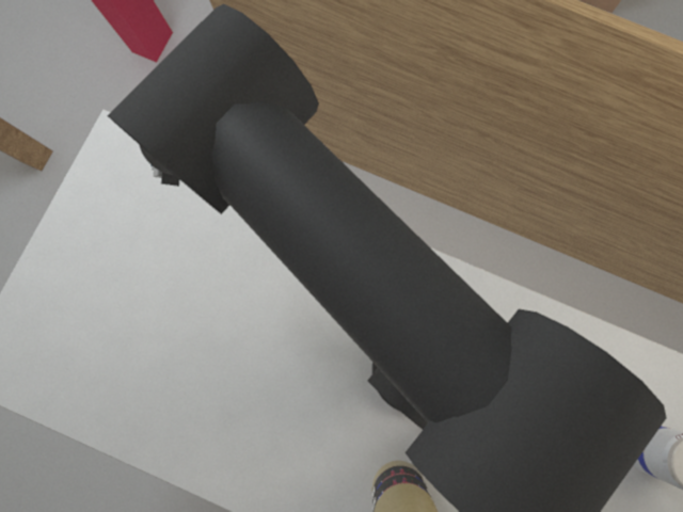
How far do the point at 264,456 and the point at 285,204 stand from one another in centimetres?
65.7

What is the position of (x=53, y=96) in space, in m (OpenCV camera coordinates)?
(-1.031, -0.574, 1.984)

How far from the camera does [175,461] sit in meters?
0.90

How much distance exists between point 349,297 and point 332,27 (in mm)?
904

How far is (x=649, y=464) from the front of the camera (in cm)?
78.7

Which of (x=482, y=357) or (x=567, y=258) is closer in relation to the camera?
(x=482, y=357)

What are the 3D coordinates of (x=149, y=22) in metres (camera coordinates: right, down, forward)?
(-0.649, -0.793, 1.855)

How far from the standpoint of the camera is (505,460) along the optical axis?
280 mm

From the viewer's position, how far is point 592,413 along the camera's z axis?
0.914 feet

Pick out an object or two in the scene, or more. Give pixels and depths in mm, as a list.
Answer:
- jar [682, 460]: 728 mm

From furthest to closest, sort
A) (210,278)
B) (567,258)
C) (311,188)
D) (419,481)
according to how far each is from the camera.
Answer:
1. (567,258)
2. (210,278)
3. (419,481)
4. (311,188)

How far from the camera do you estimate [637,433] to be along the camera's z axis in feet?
0.93

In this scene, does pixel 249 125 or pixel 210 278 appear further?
pixel 210 278

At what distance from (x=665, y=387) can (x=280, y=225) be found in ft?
2.73

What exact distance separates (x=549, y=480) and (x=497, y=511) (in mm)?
32

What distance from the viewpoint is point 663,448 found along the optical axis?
754mm

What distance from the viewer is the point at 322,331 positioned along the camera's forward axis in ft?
3.03

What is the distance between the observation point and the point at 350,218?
0.34 meters
